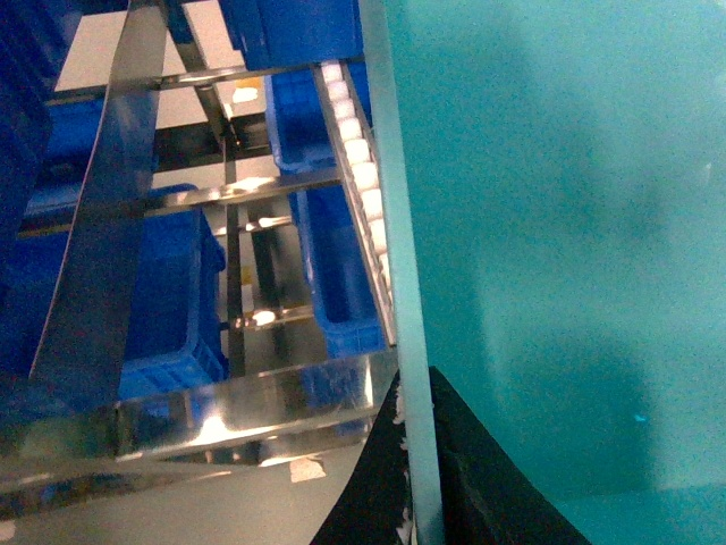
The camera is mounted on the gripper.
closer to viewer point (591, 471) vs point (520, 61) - Point (591, 471).
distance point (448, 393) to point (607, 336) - 12 centimetres.
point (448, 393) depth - 8 centimetres.
